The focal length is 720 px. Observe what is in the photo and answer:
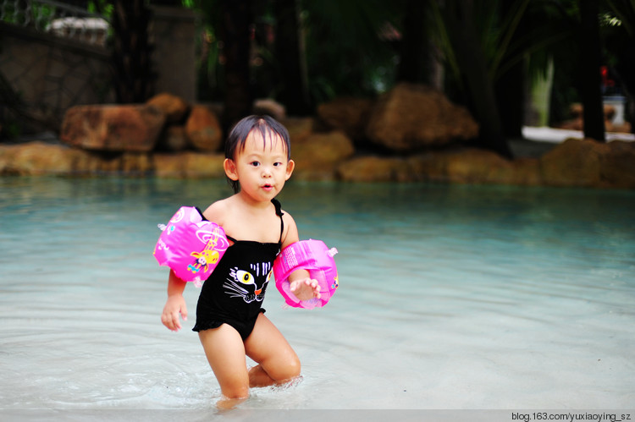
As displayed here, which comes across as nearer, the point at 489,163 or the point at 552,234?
the point at 552,234

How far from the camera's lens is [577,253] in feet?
18.9

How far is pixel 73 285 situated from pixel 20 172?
745 cm

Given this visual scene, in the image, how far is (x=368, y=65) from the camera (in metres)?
16.0

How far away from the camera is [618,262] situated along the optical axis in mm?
5406

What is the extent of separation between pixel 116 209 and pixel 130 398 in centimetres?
525

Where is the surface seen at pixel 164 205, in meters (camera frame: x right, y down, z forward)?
(-1.68, -0.06, 7.92)

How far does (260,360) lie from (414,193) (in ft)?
24.3

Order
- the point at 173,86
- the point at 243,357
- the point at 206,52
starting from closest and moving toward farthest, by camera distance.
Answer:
the point at 243,357 < the point at 173,86 < the point at 206,52

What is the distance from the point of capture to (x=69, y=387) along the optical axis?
2.72 meters

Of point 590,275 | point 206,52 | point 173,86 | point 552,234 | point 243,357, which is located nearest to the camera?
point 243,357

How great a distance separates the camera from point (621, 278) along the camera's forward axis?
15.9ft

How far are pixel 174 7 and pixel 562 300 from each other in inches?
472

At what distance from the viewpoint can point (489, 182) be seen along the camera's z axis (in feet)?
36.6

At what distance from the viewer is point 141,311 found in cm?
383

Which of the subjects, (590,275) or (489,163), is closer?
(590,275)

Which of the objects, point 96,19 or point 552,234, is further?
point 96,19

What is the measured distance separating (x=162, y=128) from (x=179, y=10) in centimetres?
336

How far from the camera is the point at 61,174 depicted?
11250 mm

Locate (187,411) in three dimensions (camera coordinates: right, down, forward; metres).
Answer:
(-0.45, 0.70, 2.51)

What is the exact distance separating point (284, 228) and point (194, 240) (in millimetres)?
442

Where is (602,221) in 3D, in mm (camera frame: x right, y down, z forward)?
(2964, 106, 7508)

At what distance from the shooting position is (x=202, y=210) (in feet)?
25.0
